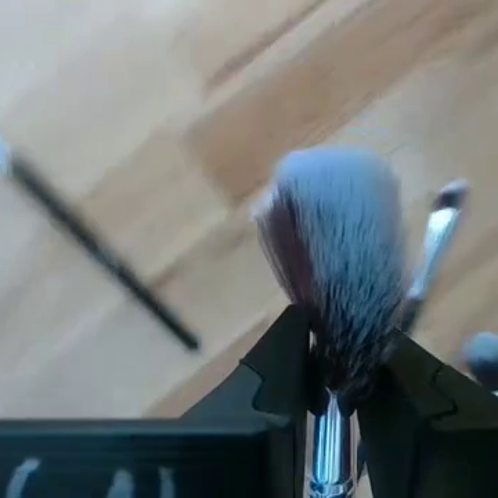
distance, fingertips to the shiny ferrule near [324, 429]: 28 millimetres
